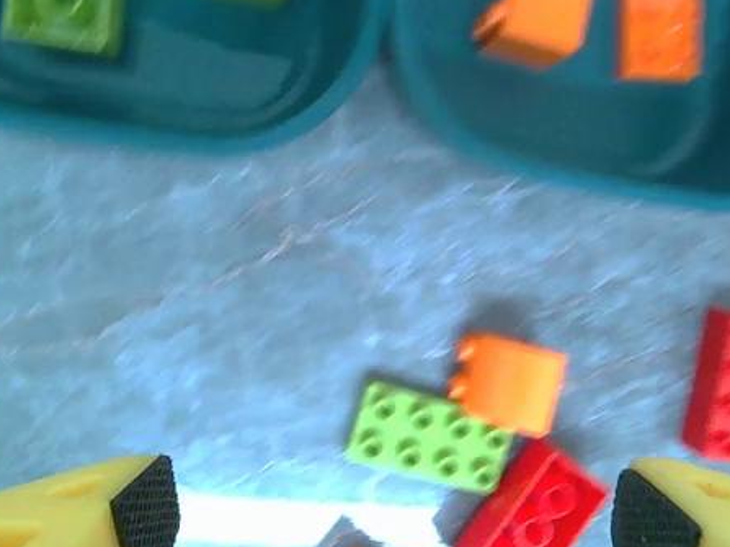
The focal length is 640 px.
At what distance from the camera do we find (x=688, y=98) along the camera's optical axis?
0.27 metres

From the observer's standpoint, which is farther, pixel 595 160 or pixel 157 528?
pixel 595 160

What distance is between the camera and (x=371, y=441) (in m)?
0.25

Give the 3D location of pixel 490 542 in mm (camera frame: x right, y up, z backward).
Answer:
(49, -105, -252)

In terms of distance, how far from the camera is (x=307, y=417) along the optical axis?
0.26 meters

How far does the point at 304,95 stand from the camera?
24.1 cm

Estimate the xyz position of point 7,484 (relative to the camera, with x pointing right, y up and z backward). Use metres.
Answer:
(-0.135, -0.079, -0.248)

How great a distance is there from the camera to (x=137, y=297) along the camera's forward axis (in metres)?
0.25

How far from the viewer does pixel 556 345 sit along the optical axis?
273 mm

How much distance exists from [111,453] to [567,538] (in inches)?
7.18

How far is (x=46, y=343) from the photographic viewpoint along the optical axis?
0.805ft

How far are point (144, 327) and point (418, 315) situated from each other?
0.353 ft

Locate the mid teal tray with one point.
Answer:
[609, 175]

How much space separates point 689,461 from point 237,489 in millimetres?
199

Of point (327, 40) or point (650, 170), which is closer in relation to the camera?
point (327, 40)

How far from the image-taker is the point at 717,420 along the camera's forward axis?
26.7 centimetres

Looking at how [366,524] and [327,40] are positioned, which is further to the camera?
[366,524]

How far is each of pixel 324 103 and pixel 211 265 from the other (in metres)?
0.09
